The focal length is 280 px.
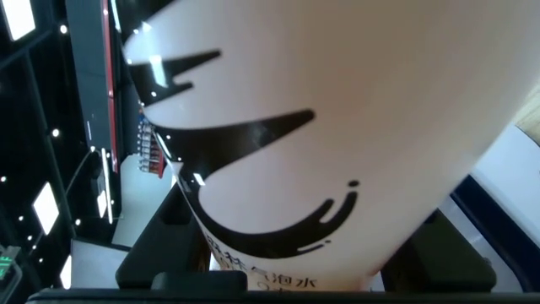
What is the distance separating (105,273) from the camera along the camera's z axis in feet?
2.135

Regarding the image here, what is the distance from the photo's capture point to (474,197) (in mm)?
105

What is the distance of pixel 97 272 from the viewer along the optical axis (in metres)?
0.646

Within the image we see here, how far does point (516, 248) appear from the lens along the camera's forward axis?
90mm
